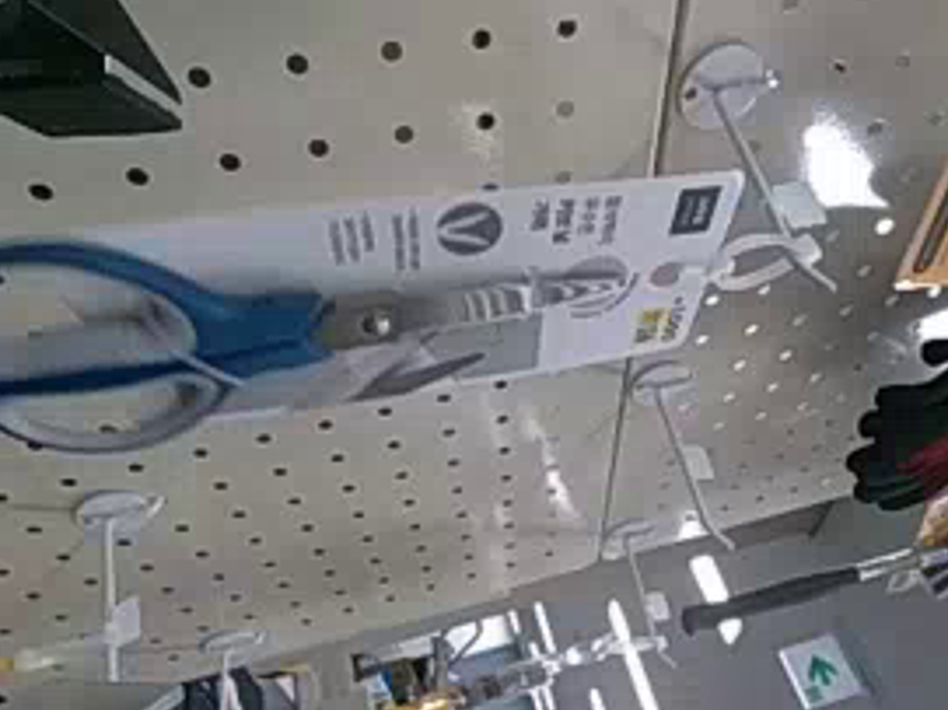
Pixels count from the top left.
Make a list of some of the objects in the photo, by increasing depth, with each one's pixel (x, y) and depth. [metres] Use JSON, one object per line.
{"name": "white metal pegboard hook", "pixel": [722, 85], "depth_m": 0.280}
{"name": "white metal pegboard hook", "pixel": [110, 519], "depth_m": 0.363}
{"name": "white metal pegboard hook", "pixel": [655, 386], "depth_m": 0.418}
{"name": "white metal pegboard hook", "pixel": [620, 540], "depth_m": 0.572}

